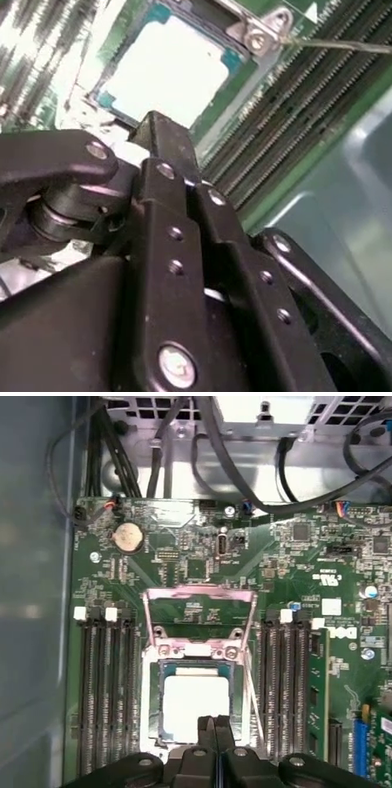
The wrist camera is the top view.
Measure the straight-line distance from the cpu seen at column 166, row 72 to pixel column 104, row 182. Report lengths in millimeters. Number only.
105
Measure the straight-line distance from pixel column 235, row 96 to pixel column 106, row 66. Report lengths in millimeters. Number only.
62
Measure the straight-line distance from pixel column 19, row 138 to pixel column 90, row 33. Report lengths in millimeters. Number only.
113
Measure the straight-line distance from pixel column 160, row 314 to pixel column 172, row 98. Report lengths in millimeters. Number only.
153
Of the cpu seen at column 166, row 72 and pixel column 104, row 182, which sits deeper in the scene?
cpu seen at column 166, row 72
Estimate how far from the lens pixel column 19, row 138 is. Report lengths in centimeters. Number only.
10.0
